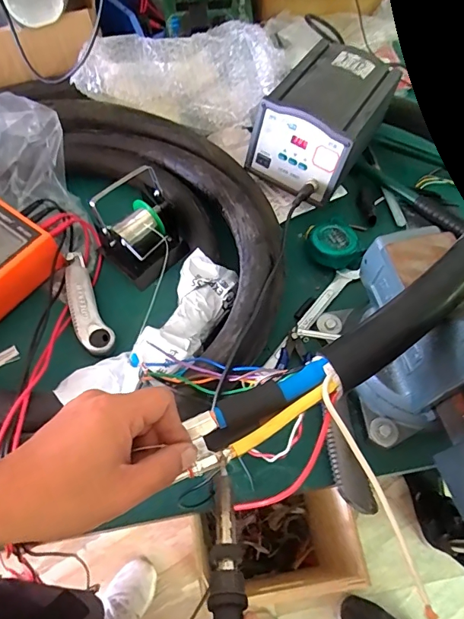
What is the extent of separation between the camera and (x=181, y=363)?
418 millimetres

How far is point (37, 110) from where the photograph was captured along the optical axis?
56.8 cm

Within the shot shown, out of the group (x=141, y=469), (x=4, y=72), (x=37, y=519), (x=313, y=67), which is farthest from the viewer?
(x=4, y=72)

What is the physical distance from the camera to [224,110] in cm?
65.9

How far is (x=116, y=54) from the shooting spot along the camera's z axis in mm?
653

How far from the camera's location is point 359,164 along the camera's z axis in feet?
2.167

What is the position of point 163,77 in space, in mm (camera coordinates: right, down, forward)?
(-104, -355, 664)

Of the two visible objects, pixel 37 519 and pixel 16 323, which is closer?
pixel 37 519

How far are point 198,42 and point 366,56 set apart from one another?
0.255m

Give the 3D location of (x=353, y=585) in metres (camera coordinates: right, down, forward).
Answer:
(0.202, 0.460, 0.723)

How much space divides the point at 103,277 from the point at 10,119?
23.9 cm

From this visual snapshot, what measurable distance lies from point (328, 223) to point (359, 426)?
10.44 inches

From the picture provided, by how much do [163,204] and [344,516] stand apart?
2.107 feet

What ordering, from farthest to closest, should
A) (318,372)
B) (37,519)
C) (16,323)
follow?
(16,323) → (318,372) → (37,519)

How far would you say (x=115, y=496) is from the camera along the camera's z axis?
0.829ft

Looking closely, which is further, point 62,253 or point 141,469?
point 62,253

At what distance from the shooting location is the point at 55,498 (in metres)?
0.236

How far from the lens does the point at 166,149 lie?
624 millimetres

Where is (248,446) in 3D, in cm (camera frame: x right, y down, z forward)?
(1.2, 9.9, 31.4)

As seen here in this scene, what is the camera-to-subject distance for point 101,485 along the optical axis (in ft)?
0.811

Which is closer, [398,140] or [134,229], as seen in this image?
[134,229]

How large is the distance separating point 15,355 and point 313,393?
1.190 ft

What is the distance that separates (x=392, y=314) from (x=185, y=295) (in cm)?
23.8
